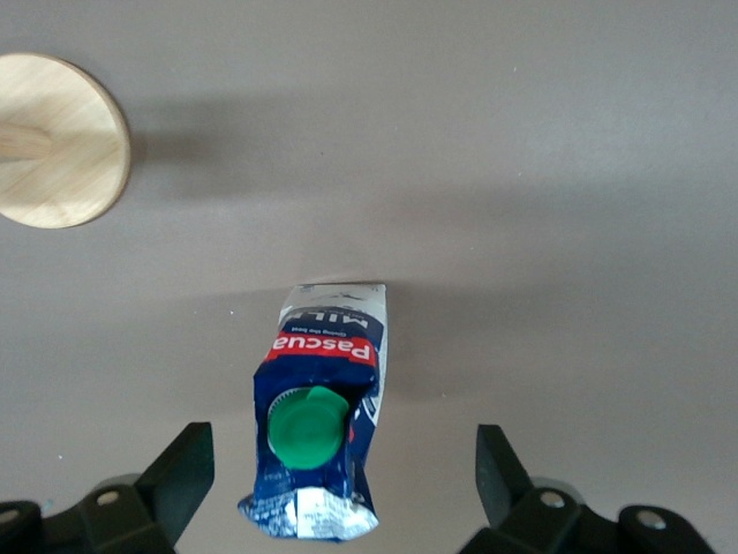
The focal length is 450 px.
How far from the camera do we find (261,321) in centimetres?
37.5

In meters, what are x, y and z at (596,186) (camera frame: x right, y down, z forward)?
(0.181, -0.077, 0.360)

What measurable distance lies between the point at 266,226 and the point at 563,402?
30.0cm

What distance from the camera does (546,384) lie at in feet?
1.30

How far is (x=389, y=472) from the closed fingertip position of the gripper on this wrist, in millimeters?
271

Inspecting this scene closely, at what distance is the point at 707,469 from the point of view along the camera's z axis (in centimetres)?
41.8

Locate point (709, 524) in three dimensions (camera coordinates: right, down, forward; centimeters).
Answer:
(32.7, 23.5, 43.1)

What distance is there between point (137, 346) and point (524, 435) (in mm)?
349

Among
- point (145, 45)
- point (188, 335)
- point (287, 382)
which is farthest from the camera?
point (188, 335)

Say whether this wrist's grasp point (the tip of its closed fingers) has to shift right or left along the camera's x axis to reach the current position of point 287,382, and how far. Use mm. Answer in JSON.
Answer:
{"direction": "left", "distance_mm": 26}

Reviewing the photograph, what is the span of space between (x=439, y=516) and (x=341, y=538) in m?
0.27

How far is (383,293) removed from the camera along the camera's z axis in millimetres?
357

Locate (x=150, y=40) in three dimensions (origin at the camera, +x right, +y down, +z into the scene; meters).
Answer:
(-0.164, -0.178, 0.327)

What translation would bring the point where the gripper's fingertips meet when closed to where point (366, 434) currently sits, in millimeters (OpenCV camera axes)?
(7, 7, 38)

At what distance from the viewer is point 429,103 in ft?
1.12

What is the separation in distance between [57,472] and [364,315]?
348 mm

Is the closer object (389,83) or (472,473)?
(389,83)

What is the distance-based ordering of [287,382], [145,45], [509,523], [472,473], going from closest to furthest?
[509,523]
[287,382]
[145,45]
[472,473]

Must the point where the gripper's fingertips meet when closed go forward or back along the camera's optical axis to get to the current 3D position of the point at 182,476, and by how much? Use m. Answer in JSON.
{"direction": "back", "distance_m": 0.036}

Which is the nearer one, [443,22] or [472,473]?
[443,22]

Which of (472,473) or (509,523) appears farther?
(472,473)

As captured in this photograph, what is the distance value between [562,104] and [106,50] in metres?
0.35

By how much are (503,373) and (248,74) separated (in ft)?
1.05

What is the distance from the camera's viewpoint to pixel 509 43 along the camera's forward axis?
33.5 cm

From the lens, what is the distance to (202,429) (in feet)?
0.47

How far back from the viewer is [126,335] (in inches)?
14.73

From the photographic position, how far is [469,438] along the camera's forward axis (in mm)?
404
